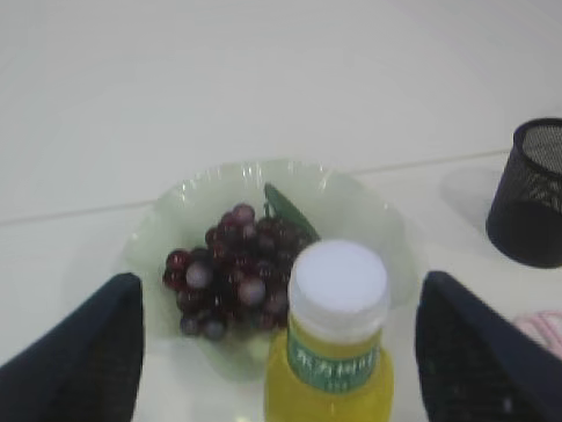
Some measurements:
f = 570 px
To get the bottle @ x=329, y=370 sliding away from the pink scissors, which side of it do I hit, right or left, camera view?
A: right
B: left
A
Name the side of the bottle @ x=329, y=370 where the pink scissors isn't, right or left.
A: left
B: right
A
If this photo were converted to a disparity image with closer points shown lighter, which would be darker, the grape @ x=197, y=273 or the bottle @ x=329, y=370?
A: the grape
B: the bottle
A
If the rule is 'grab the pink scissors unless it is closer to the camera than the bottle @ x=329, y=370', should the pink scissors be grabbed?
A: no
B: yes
B
